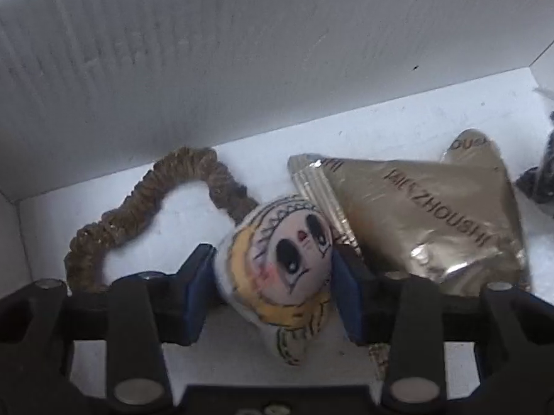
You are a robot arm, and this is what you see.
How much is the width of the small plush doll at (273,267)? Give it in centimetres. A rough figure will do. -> 4
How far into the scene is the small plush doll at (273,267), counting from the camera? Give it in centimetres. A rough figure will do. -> 14
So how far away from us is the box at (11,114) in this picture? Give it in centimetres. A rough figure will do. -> 12
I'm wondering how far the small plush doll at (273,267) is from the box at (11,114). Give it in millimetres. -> 91
